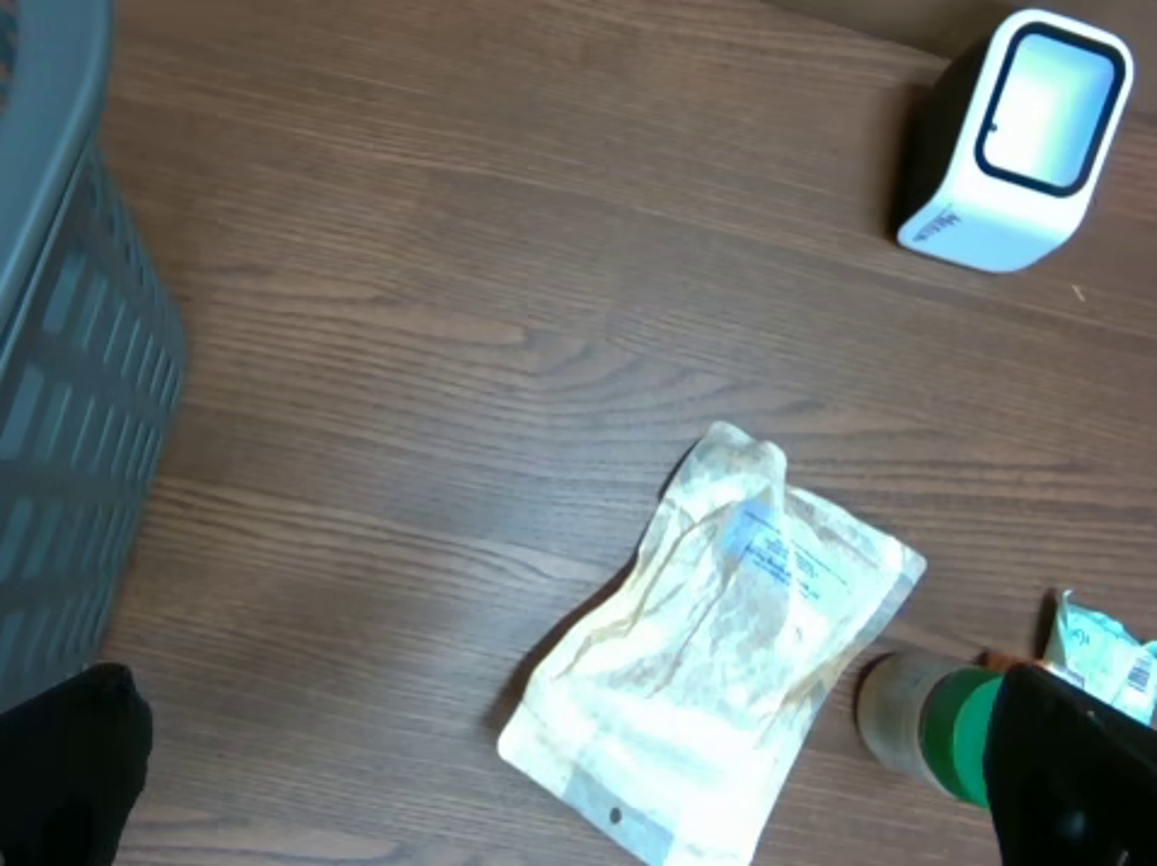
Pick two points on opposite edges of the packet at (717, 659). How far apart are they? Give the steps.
Physical size ≈ 12.3 cm
Opposite edges: (619, 589), (810, 725)
Size in the image = √((810 - 619)² + (725 - 589)²) = 234 px
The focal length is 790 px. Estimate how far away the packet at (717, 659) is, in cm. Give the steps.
Distance from the camera = focal length × physical size / size in the image = 790 × 12.3 / 234 = 41.5 cm
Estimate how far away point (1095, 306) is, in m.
0.52
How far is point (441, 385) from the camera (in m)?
0.45
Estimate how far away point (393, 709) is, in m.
0.42
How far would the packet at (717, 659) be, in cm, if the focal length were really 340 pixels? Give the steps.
Distance from the camera = focal length × physical size / size in the image = 340 × 12.3 / 234 = 17.9 cm
